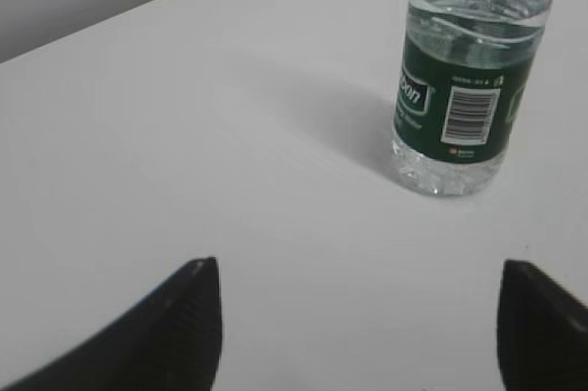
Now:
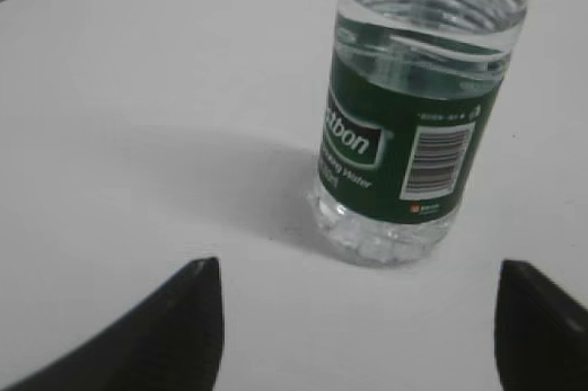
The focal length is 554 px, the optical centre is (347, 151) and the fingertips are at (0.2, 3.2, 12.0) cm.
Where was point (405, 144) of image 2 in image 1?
[444, 99]
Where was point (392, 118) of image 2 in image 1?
[436, 78]
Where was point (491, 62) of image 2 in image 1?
[520, 43]
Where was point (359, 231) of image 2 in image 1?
[417, 165]
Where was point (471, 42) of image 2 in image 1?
[503, 27]
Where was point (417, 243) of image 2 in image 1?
[461, 181]
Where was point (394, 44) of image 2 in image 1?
[444, 26]
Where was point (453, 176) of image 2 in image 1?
[484, 129]
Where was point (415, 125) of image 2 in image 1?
[450, 85]
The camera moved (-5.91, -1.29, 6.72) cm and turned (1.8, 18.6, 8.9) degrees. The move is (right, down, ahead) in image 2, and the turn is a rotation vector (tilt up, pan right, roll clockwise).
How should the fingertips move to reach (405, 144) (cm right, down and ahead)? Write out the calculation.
Same point in image 1: (444, 99)
Lens distortion: small
Without the rotation = (444, 99) rotated by (-1.8, -18.6, -8.9) degrees = (255, 116)
Parallax in x = 255 - 405 = -150 px
Pixels from centre = 255 - 347 = -92 px
Depth = (focal length * move right - pixels from centre * move ahead) / parallax = (554 * (-5.91) - (-92) * 6.72) / (-150) = (-3274.14 - (-618.24)) / (-150) = -2655.9 / (-150) = 17.7 cm
Right of the camera = (x - centre x) * depth / focal length = (405 - 347) * 17.7 / 554 = 1.9 cm
Down from the camera = (y - centre y) * depth / focal length = (144 - 151) * 17.7 / 554 = -0.2 cm
Offset = (right, down, depth) - fingertips = (1.9, -0.2, 17.7) - (0.2, 3.2, 12.0) = (1.7, -3.4, 5.7) cm
Between the fingers? no
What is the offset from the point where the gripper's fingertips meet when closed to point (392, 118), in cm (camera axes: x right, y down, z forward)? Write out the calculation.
Same point in image 1: (436, 78)
Lens distortion: small
Without the rotation = (436, 78) rotated by (-1.8, -18.6, -8.9) degrees = (244, 97)
Parallax in x = 244 - 392 = -148 px
Pixels from centre = 244 - 347 = -103 px
Depth = (focal length * move right - pixels from centre * move ahead) / parallax = (554 * (-5.91) - (-103) * 6.72) / (-148) = (-3274.14 - (-692.16)) / (-148) = -2581.98 / (-148) = 17.4 cm
Right of the camera = (x - centre x) * depth / focal length = (392 - 347) * 17.4 / 554 = 1.4 cm
Down from the camera = (y - centre y) * depth / focal length = (118 - 151) * 17.4 / 554 = -1.0 cm
Offset = (right, down, depth) - fingertips = (1.4, -1.0, 17.4) - (0.2, 3.2, 12.0) = (1.2, -4.2, 5.4) cm
Between the fingers? no
